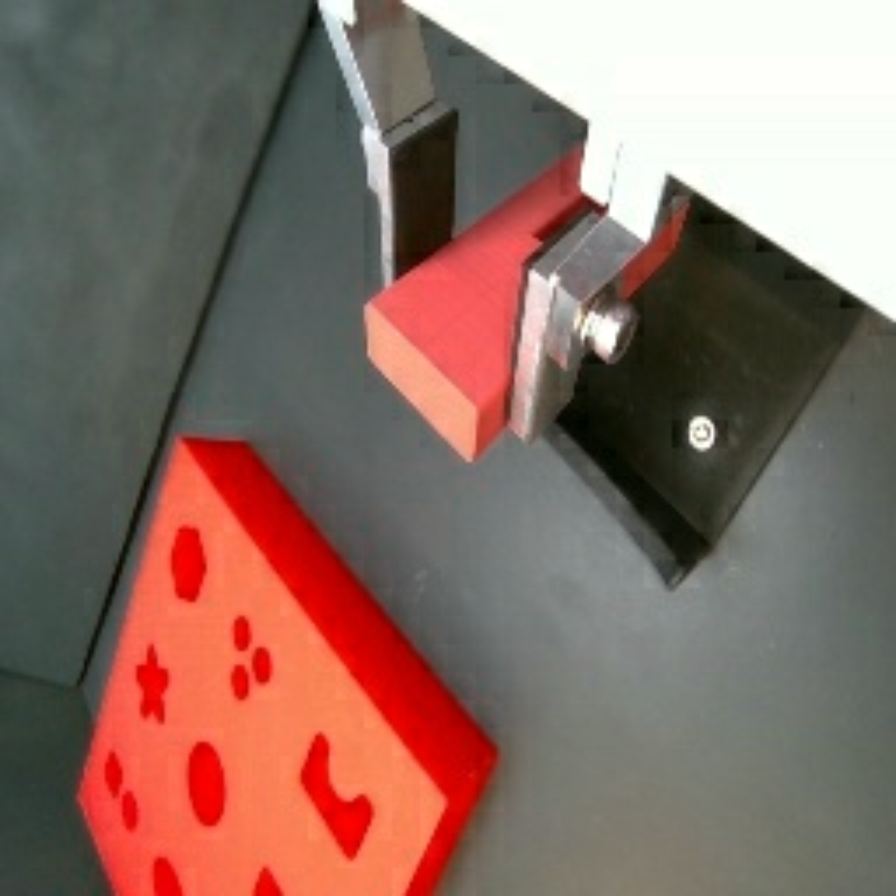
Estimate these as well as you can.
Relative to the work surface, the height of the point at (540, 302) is 13.7 cm.
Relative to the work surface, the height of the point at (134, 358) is 3.0 cm.
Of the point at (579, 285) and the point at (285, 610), the point at (579, 285) is higher.
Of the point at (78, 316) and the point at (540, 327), the point at (540, 327) is higher.
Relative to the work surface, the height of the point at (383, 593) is 0.0 cm.
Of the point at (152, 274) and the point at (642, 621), the point at (152, 274) is higher.
